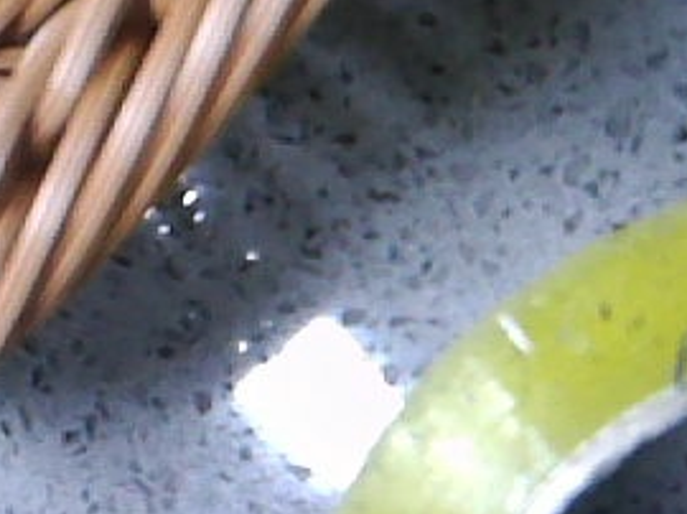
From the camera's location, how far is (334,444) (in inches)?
6.56

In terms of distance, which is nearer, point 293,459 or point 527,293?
point 527,293

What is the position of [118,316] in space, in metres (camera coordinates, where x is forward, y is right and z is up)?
(0.173, -0.031, -0.008)

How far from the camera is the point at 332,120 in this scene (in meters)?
0.168

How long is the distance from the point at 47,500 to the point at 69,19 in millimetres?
87

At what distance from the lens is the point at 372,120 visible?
0.547 ft

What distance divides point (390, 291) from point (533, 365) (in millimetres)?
54

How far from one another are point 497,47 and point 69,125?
0.074 metres

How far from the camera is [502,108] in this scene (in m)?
0.163

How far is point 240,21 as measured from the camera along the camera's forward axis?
0.336 ft

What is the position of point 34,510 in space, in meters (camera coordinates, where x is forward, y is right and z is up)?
(0.175, -0.043, -0.035)

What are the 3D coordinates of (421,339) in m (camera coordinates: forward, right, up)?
(0.165, 0.010, -0.011)

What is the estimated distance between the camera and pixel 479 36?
0.164 meters

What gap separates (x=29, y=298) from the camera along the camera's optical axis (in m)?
0.106

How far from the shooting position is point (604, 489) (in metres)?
0.159

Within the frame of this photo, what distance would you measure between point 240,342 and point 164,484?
0.023 m

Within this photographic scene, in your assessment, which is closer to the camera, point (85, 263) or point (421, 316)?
point (85, 263)

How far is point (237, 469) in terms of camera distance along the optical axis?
0.555 ft

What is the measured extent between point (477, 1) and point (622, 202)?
0.106ft
